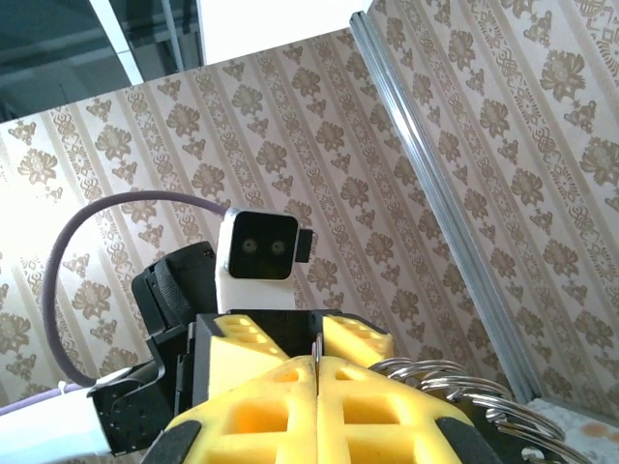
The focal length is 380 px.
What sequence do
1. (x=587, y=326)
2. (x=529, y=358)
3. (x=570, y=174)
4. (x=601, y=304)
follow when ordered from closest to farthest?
1. (x=570, y=174)
2. (x=601, y=304)
3. (x=587, y=326)
4. (x=529, y=358)

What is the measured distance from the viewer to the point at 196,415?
65mm

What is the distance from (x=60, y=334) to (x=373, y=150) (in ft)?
2.386

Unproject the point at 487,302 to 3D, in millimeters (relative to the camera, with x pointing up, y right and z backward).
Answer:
(-158, 394, -843)

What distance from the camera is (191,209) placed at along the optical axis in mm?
756

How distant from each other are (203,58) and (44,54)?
42.62 inches

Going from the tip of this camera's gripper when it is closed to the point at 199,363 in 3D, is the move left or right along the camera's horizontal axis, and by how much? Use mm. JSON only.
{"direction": "left", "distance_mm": 51}

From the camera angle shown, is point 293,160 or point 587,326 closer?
point 587,326

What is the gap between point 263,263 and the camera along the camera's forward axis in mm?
235

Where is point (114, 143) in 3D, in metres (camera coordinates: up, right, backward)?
(0.174, -0.389, -0.739)

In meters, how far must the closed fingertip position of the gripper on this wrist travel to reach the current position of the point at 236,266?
0.143

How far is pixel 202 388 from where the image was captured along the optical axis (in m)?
0.158

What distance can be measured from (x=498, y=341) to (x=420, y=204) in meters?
0.357

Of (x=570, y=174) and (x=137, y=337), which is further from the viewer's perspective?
(x=137, y=337)

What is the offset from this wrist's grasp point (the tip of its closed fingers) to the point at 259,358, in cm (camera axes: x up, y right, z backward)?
(-1.3, -2.1, -5.1)

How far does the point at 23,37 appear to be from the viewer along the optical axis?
96.22 inches

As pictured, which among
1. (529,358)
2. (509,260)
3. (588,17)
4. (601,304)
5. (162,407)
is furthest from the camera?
(529,358)

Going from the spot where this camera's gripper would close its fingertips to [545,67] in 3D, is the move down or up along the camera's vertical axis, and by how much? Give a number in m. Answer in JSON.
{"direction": "up", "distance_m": 0.276}

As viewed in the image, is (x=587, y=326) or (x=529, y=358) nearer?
(x=587, y=326)

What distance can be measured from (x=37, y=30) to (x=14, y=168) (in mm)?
2464

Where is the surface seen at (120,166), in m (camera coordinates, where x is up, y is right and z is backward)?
(0.127, -0.376, -0.736)

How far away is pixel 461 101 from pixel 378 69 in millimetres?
234

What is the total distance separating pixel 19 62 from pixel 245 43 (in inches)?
66.46

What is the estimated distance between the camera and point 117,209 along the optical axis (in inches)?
28.56

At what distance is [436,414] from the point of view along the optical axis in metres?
0.063

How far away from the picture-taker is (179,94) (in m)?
0.778

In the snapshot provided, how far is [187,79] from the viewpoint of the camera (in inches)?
30.90
